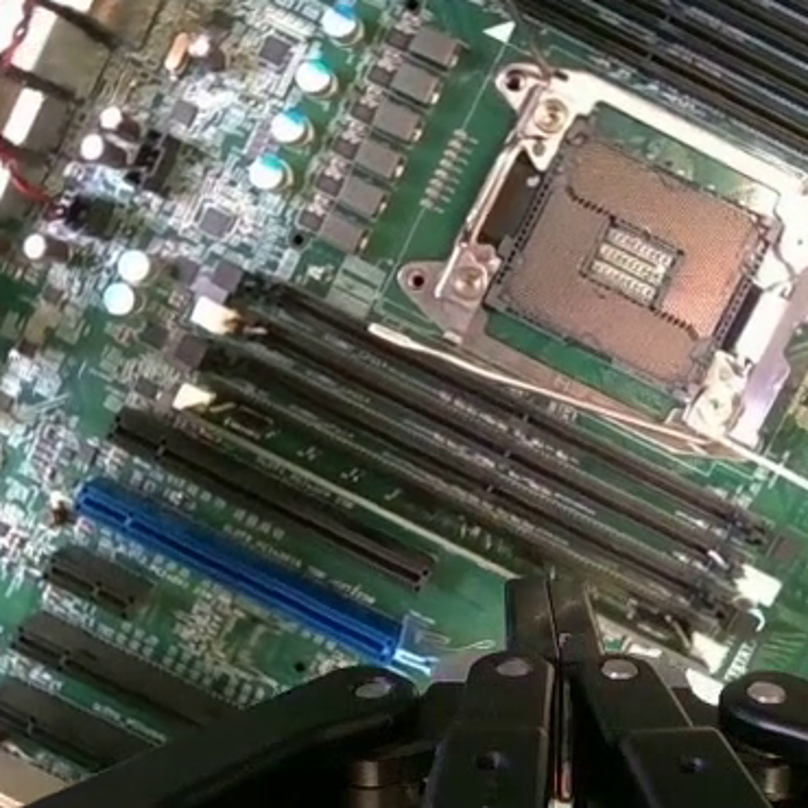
Does the square processor socket have to shift right or left so it's in the horizontal middle of the photo?
Left
Which direction, right or left, would a robot push the square processor socket to get it to the green motherboard located at (x=97, y=348)?
Left
Is the square processor socket narrow enough for gripper fingers that max out at 8 cm? True or false?
True
